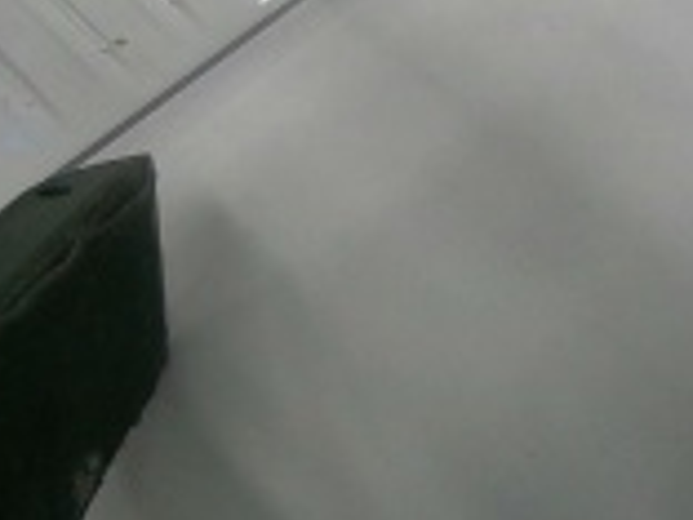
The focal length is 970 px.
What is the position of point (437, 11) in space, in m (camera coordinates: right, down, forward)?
(0.015, -0.040, 0.151)

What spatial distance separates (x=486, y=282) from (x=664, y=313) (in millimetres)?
24

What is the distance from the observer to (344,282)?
0.440ft

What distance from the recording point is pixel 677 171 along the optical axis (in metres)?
0.136

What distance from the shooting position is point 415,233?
0.446 ft

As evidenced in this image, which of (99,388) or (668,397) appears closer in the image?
(99,388)

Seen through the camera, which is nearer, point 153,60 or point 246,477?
point 246,477

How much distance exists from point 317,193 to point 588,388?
0.153ft

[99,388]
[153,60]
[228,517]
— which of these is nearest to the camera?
[99,388]

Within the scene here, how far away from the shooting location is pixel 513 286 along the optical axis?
0.432 feet

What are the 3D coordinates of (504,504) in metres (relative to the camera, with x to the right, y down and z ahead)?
(0.020, 0.030, 0.121)

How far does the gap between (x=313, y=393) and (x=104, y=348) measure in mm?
44

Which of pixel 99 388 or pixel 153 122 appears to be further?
pixel 153 122

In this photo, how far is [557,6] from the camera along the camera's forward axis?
0.490ft

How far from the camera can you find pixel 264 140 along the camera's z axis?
0.473 ft

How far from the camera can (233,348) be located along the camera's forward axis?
0.132m

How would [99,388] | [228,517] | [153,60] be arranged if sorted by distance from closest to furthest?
[99,388] < [228,517] < [153,60]

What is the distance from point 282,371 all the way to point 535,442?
34 millimetres

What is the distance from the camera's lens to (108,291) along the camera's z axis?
90 millimetres

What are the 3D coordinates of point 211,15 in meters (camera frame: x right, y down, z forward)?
(-0.021, -0.039, 0.154)

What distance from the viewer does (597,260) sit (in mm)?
132
